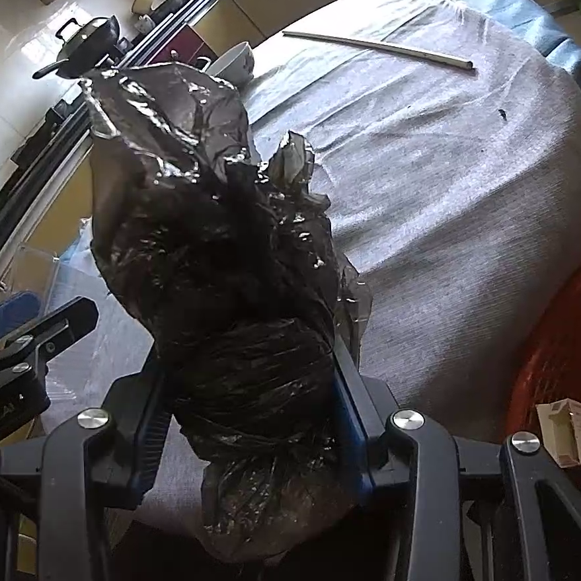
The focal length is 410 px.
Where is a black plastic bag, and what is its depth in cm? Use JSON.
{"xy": [212, 244], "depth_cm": 9.3}
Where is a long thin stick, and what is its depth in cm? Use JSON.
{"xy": [289, 32], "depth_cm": 74.3}
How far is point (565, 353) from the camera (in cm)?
19.0
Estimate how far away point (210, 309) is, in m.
0.093
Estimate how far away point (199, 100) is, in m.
0.106
